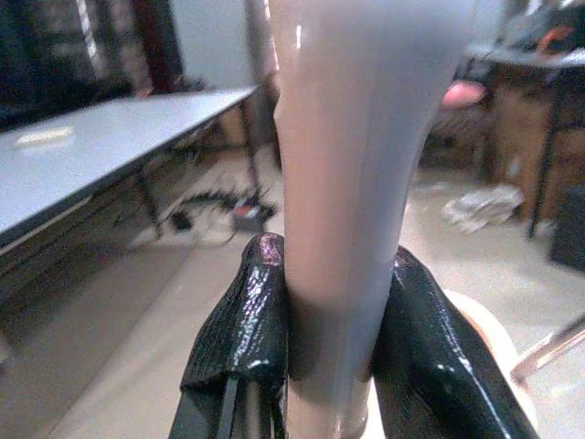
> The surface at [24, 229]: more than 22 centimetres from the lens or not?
yep
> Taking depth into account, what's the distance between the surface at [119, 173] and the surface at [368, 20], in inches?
29.7
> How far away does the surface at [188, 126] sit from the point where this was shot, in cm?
93.8
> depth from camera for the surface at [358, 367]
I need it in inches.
3.0
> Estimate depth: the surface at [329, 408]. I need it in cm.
8.4
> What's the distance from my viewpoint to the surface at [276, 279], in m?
0.070
